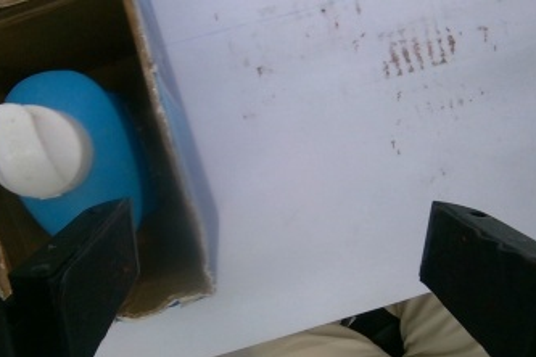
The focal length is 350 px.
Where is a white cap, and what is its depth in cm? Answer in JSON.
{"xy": [37, 142], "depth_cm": 11.8}
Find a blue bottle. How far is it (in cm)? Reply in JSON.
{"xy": [63, 155], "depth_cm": 12.5}
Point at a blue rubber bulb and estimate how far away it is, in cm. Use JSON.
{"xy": [63, 92], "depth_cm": 14.6}
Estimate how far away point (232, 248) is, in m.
0.335
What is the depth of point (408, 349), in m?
0.567
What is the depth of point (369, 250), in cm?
35.0
